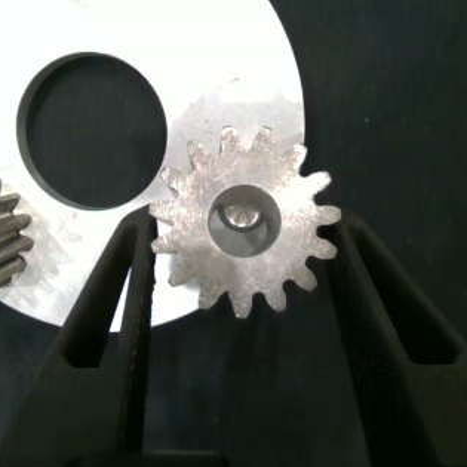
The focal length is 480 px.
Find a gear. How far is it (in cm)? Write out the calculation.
Position in the image: (243, 214)
Edge pixels: (163, 222), (337, 222)
Apparent span = 337 − 163 = 174 px
Physical span ≈ 3.8 cm
Distance = focal length × physical span ÷ apparent span = 480 × 3.8 ÷ 174 = 10.5 cm
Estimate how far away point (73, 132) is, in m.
0.16
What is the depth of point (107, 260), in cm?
9.8
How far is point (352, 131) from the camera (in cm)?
15.5
